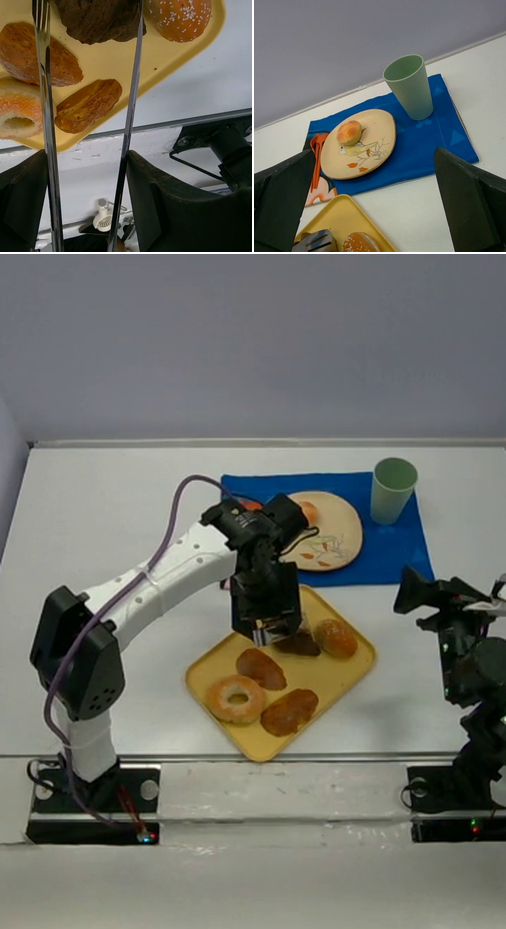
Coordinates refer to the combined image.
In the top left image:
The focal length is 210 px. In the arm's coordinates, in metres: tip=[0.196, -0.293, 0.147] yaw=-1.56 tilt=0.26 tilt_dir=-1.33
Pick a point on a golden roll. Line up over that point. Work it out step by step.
Golden roll: pixel (86, 105)
Going straight down, the gripper lands at: (64, 69)
Gap right in the image ≈ 0.021 m
Gap up in the image ≈ -0.055 m
Image right, in the arm's axes = (cos(yaw), sin(yaw)) = (cos(-1.56), sin(-1.56)) = (0.011, -1.000)
Image up, in the arm's axes = (-sin(yaw), cos(yaw)) = (1.000, 0.011)
Move = gap right · image right + gap up · image up = 0.021 · (0.011, -1.000) + (-0.055) · (1.000, 0.011) = (-0.055, -0.022) m
Target = tip + move = (0.196, -0.293) + (-0.055, -0.022) = (0.141, -0.315) m
Length of the move = √((-0.055)² + (-0.022)²) = 0.059 m
Lined up before moving (within 0.02 m)? 0.059 ≥ 0.02, so no
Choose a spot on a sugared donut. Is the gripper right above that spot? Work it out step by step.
Sugared donut: pixel (5, 107)
Going straight down, the gripper lands at: (64, 69)
Gap right in the image ≈ -0.070 m
Gap up in the image ≈ -0.026 m
Image right, in the arm's axes = (cos(yaw), sin(yaw)) = (cos(-1.56), sin(-1.56)) = (0.011, -1.000)
Image up, in the arm's axes = (-sin(yaw), cos(yaw)) = (1.000, 0.011)
Move = gap right · image right + gap up · image up = -0.070 · (0.011, -1.000) + (-0.026) · (1.000, 0.011) = (-0.027, 0.070) m
Target = tip + move = (0.196, -0.293) + (-0.027, 0.070) = (0.169, -0.223) m
Length of the move = √((-0.027)² + 0.070²) = 0.075 m
Lined up (within 0.02 m)? 0.075 ≥ 0.02, so no
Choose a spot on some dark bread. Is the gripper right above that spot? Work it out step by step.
Dark bread: pixel (94, 18)
Going straight down, the gripper lands at: (64, 69)
Gap right in the image ≈ 0.028 m
Gap up in the image ≈ 0.060 m
Image right, in the arm's axes = (cos(yaw), sin(yaw)) = (cos(-1.56), sin(-1.56)) = (0.011, -1.000)
Image up, in the arm's axes = (-sin(yaw), cos(yaw)) = (1.000, 0.011)
Move = gap right · image right + gap up · image up = 0.028 · (0.011, -1.000) + 0.060 · (1.000, 0.011) = (0.060, -0.027) m
Target = tip + move = (0.196, -0.293) + (0.060, -0.027) = (0.256, -0.320) m
Length of the move = √(0.060² + (-0.027)²) = 0.066 m
Lined up (within 0.02 m)? 0.066 ≥ 0.02, so no
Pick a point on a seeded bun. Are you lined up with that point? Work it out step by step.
Seeded bun: pixel (178, 15)
Going straight down, the gripper lands at: (64, 69)
Gap right in the image ≈ 0.104 m
Gap up in the image ≈ 0.055 m
Image right, in the arm's axes = (cos(yaw), sin(yaw)) = (cos(-1.56), sin(-1.56)) = (0.011, -1.000)
Image up, in the arm's axes = (-sin(yaw), cos(yaw)) = (1.000, 0.011)
Move = gap right · image right + gap up · image up = 0.104 · (0.011, -1.000) + 0.055 · (1.000, 0.011) = (0.056, -0.103) m
Target = tip + move = (0.196, -0.293) + (0.056, -0.103) = (0.252, -0.396) m
Length of the move = √(0.056² + (-0.103)²) = 0.117 m
Lined up (within 0.02 m)? 0.117 ≥ 0.02, so no
